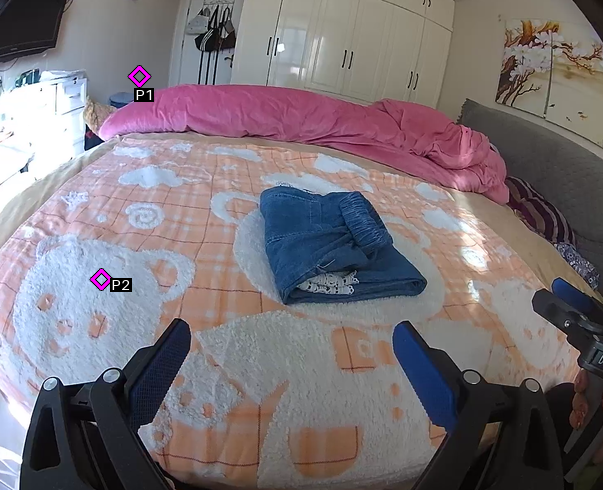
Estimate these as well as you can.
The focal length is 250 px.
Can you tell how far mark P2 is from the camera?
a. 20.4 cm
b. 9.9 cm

a

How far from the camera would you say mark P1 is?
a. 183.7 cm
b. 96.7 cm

a

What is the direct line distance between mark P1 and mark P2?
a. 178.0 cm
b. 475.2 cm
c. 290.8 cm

c

